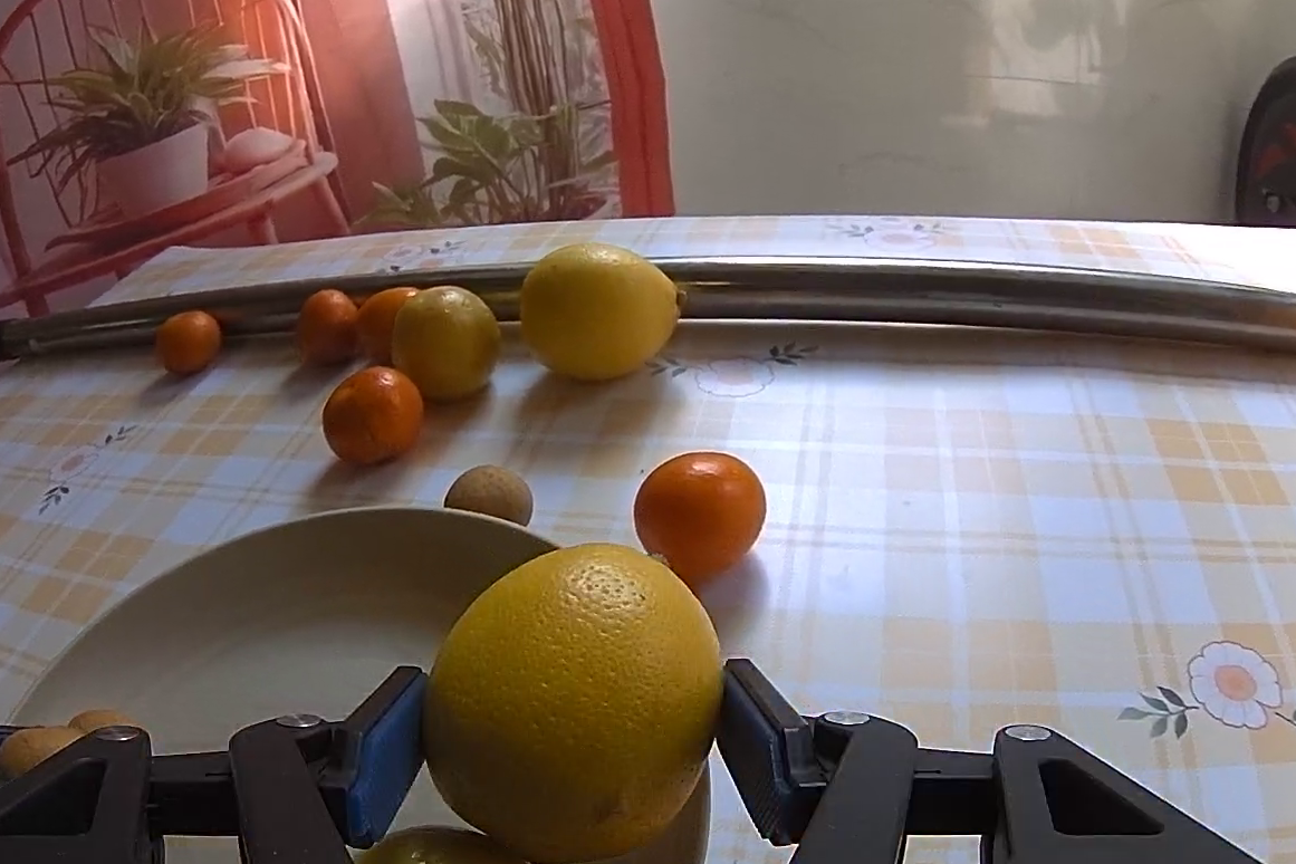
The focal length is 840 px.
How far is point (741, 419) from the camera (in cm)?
30.6
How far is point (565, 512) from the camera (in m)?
0.280
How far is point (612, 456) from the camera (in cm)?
30.1
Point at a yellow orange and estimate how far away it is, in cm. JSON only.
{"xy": [575, 698], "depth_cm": 11.6}
